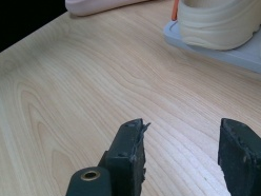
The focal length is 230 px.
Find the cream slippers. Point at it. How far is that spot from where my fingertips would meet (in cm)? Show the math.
Where the fingertips would meet: pixel (181, 138), depth ~ 11.2 cm
Cream slippers: pixel (225, 17), depth ~ 22.2 cm
Ahead = object depth - fingertip depth = 22.2 - 11.2 = 11.0 cm
Right of the fingertips ~ 5.2 cm
Down from the fingertips ~ -11.1 cm
Straight-line distance = sqrt(ahead**2 + right**2 + down**2) = sqrt(11.0**2 + 5.2**2 + (-11.1)**2) = 16.5 cm
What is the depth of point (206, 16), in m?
0.223
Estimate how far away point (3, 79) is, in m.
0.378
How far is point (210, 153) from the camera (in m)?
0.201
